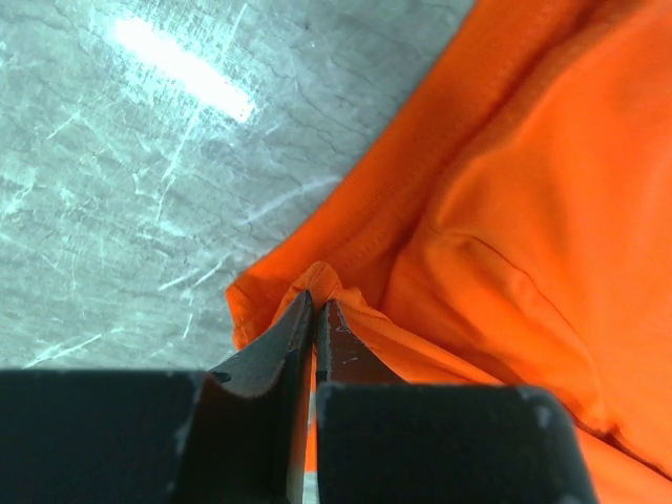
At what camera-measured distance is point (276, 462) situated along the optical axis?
0.206 feet

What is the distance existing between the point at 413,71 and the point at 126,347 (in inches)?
7.54

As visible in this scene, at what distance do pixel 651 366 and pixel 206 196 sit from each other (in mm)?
241

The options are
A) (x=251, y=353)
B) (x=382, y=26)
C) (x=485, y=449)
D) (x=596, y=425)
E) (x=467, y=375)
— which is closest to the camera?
(x=485, y=449)

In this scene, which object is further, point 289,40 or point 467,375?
point 467,375

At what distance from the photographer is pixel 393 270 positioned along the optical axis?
177 millimetres

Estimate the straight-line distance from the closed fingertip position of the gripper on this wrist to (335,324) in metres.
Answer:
0.039

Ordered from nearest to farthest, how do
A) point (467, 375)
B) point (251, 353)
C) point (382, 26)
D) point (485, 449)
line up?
point (485, 449), point (251, 353), point (382, 26), point (467, 375)

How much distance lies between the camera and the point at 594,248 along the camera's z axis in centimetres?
17.2

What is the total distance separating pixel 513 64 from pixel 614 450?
0.804ft

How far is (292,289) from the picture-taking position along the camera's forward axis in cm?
17.3

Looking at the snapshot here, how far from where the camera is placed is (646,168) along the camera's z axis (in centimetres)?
15.2

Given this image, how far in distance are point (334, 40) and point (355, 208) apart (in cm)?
6.1

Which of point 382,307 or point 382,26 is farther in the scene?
point 382,307

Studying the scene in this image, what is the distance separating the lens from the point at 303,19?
0.417ft

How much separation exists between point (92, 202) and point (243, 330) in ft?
0.267

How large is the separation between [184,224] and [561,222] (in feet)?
0.504

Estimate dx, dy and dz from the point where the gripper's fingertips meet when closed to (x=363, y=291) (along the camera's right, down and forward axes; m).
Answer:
(0.019, -0.002, 0.032)

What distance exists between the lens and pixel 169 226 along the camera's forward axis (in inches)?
6.74

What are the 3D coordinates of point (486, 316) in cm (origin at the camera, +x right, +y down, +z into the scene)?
(6.8, 2.7, 18.2)

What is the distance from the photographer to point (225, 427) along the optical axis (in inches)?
1.69

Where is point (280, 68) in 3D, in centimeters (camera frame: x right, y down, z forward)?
(-1.8, -6.2, 13.6)

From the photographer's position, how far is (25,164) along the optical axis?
0.503ft

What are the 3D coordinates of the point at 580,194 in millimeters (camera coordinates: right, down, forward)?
(95, -23, 158)

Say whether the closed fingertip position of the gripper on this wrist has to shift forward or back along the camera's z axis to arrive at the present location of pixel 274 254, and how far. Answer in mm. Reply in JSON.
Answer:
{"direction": "forward", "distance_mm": 30}

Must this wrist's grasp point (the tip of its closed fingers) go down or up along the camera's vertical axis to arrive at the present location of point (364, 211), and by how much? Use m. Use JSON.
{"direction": "up", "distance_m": 0.035}

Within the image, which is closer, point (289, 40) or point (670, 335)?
point (289, 40)
